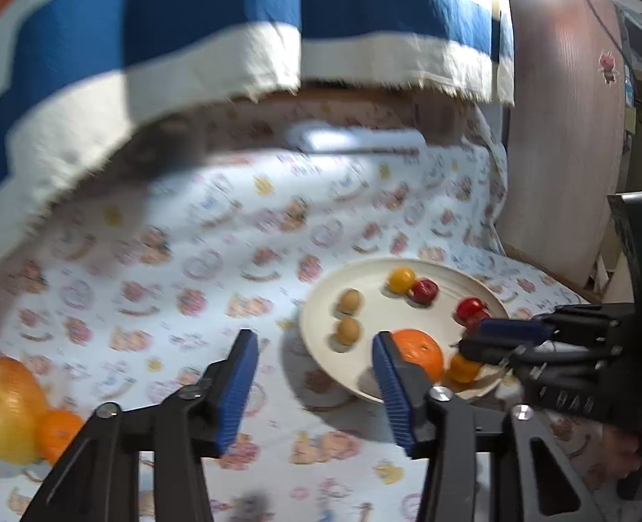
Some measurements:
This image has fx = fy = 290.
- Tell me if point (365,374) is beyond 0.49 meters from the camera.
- no
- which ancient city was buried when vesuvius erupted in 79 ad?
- pompeii
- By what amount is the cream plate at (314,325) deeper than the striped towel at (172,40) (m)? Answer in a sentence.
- The cream plate at (314,325) sits 0.113 meters further back.
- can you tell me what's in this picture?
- black gripper jaws with blue pads reach toward a round plate of colourful fruit or tomatoes, with another dark gripper on the right, more orange fruit on the left and a blue and white striped cloth hanging at the top.
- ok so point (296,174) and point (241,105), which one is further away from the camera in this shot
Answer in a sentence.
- I'd go with point (241,105).
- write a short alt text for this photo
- a robot's view of a plate of small fruit on a patterned cloth, with dark gripper jaws in the foreground.
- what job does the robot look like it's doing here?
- it seems to be handling fruit on or around a plate, maybe sorting it or moving it.
